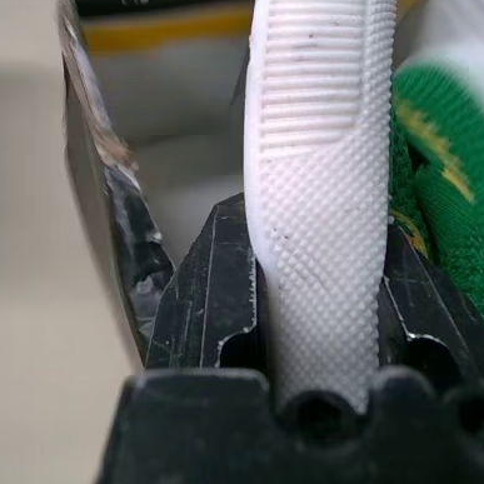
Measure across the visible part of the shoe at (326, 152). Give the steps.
Real span ≈ 2.1 cm
Endpoints: (244, 149), (388, 155)
Span in the image = sqrt((388 - 244)^2 + (155 - 149)^2) = 144 px
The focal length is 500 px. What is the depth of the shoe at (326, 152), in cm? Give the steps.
Depth = focal length * real span / span in the image = 500 * 2.1 / 144 = 7.3 cm
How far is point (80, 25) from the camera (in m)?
0.128
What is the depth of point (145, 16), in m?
0.136
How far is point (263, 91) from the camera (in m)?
0.067
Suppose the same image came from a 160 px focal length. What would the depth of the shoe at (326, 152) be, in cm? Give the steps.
Depth = focal length * real span / span in the image = 160 * 2.1 / 144 = 2.3 cm
